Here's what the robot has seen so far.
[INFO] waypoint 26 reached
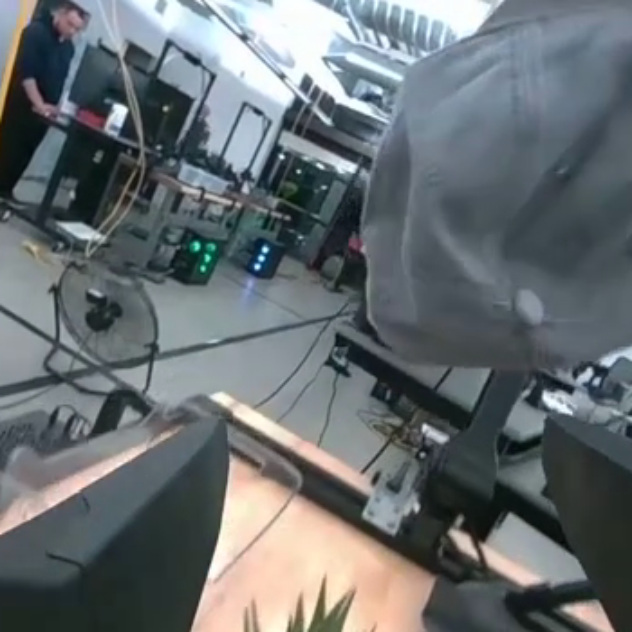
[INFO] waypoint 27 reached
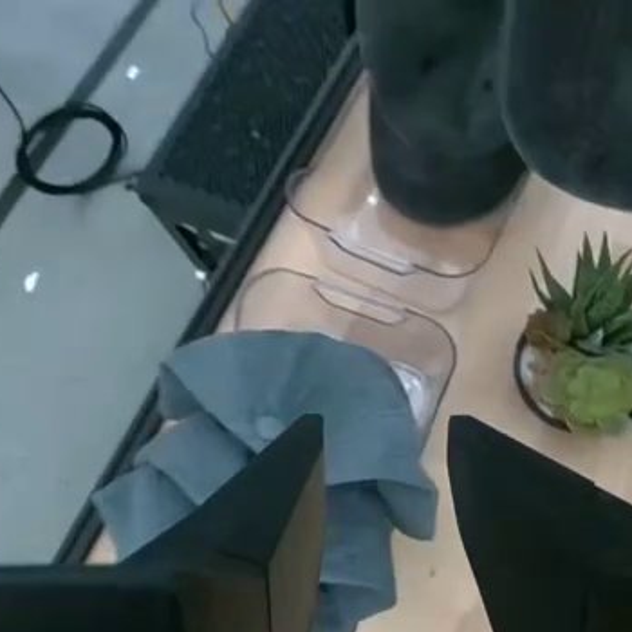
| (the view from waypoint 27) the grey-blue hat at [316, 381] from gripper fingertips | 26.3 cm |
